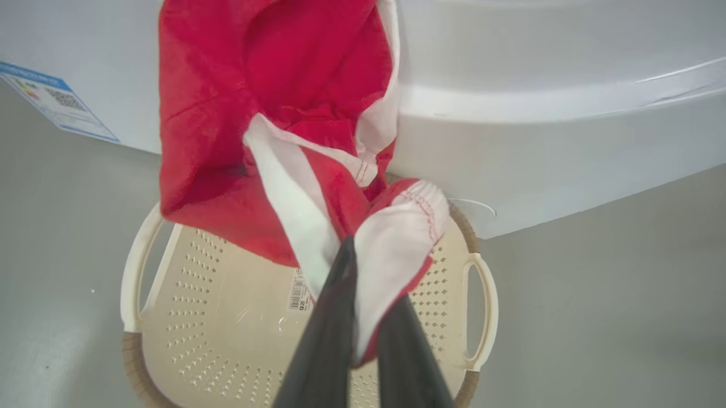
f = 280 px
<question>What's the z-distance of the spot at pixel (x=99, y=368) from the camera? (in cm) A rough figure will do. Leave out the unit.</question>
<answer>28</answer>
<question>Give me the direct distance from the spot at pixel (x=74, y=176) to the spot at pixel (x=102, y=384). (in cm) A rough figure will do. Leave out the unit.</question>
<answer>24</answer>
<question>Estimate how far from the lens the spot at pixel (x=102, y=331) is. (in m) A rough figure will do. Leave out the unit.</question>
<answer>0.29</answer>
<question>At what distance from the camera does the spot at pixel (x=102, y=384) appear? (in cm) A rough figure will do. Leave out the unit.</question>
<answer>27</answer>
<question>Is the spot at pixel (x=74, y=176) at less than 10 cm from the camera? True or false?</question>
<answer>false</answer>
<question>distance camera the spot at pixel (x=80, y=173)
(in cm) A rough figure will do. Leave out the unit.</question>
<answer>31</answer>
